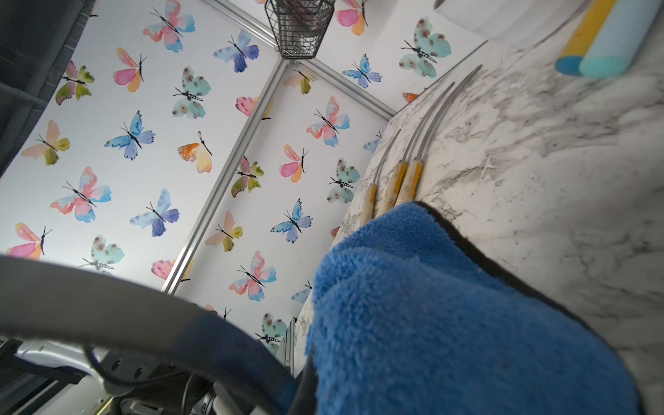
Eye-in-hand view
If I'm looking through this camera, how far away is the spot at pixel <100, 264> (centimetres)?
69 centimeters

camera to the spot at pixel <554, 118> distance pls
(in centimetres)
20 centimeters

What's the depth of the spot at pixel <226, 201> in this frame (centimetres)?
75 centimeters

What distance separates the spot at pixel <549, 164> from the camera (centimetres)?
19 centimeters

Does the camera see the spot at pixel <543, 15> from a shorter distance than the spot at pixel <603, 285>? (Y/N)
N

